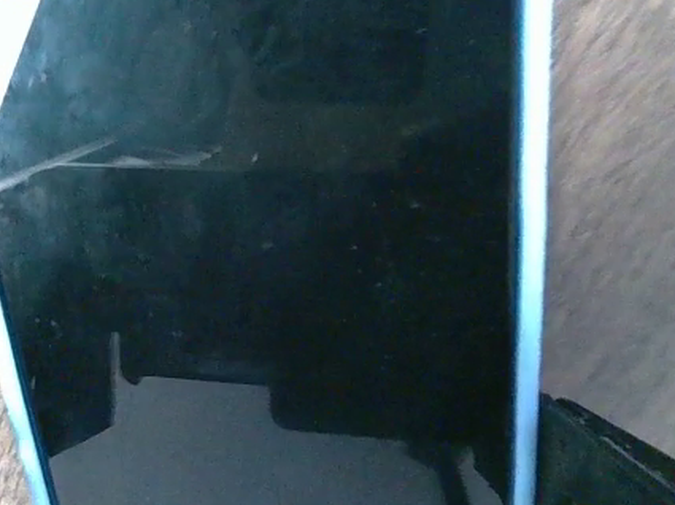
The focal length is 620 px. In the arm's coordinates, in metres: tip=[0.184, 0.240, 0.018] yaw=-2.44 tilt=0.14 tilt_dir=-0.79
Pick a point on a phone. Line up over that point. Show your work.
Phone: at (242, 56)
Going straight down, the gripper lands at: (258, 426)
Error right in the image ≈ -0.003 m
Error up in the image ≈ 0.056 m
Image right, in the arm's axes = (cos(yaw), sin(yaw)) = (cos(-2.44), sin(-2.44)) = (-0.764, -0.645)
Image up, in the arm's axes = (-sin(yaw), cos(yaw)) = (0.645, -0.764)
Move = error right × image right + error up × image up = -0.003 × (-0.764, -0.645) + 0.056 × (0.645, -0.764) = (0.038, -0.041) m
New position = tip + move = (0.184, 0.240) + (0.038, -0.041) = (0.222, 0.199) m
Distance to move = √(0.038² + (-0.041)²) = 0.056 m
Lined up to begin with (within 0.02 m)? 0.056 ≥ 0.02, so no
